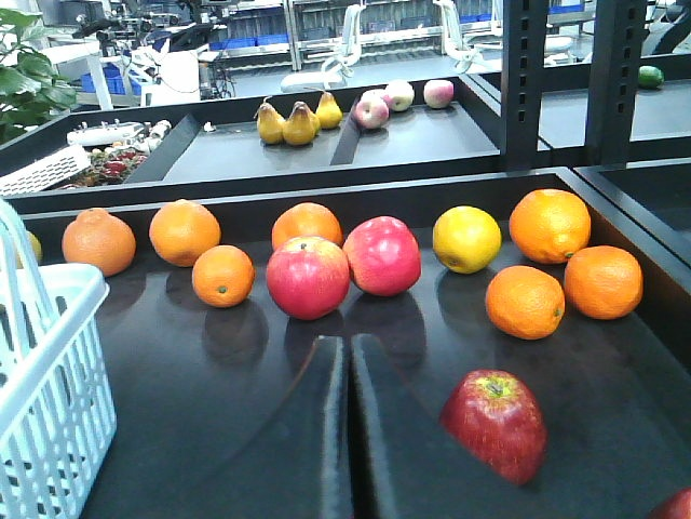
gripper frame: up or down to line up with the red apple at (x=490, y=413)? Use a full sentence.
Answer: For pointing at the red apple at (x=490, y=413), the required vertical shift in gripper coordinates is down.
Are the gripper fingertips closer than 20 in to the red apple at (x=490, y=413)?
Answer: Yes
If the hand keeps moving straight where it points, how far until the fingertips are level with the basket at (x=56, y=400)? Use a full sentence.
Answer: Counting only the direction the gripper points, the basket at (x=56, y=400) is ahead of the jaw tips by 19.8 cm.
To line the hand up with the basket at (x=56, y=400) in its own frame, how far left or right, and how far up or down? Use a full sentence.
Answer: To center the basket at (x=56, y=400) on the tool axis, the gripper moves 18.9 cm left and 15.6 cm down.
